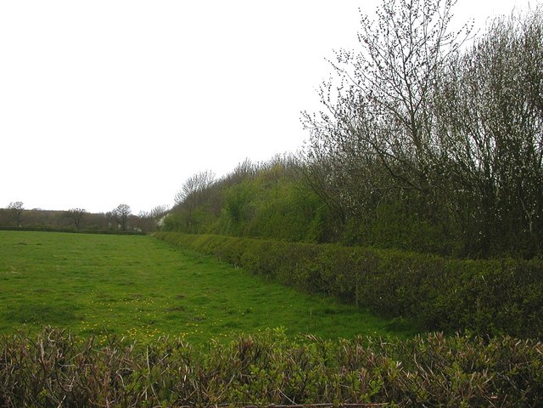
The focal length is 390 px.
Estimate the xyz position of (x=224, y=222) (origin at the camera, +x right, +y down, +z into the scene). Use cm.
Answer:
(-360, 140, 2972)

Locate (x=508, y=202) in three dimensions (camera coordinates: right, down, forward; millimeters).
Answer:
(4623, -25, 7570)

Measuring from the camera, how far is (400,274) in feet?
25.6

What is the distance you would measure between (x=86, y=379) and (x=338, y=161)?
37.8 ft

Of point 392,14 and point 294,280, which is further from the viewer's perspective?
point 294,280

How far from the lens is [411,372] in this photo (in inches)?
93.4

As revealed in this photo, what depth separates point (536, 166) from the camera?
7.18 metres

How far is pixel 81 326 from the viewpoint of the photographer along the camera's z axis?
25.8 feet

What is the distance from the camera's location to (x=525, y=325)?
17.3 ft

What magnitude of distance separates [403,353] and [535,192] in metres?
6.08

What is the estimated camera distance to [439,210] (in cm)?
890

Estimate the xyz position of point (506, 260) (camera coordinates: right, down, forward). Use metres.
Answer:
(3.81, 0.92, 6.30)

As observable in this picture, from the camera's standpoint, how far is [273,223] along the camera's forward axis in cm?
1841

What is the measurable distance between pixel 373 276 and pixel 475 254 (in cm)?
210

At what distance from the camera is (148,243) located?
46.0 metres

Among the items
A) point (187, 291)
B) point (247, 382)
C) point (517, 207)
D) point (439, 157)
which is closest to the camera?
point (247, 382)

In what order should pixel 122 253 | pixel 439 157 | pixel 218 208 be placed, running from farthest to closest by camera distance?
pixel 218 208
pixel 122 253
pixel 439 157

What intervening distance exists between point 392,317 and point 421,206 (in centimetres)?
309

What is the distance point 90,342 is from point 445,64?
9.41 m

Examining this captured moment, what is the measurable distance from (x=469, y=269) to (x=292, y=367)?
5.29 m

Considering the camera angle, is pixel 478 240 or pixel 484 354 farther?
pixel 478 240

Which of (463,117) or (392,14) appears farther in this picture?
(392,14)

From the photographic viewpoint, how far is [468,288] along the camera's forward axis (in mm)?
6172
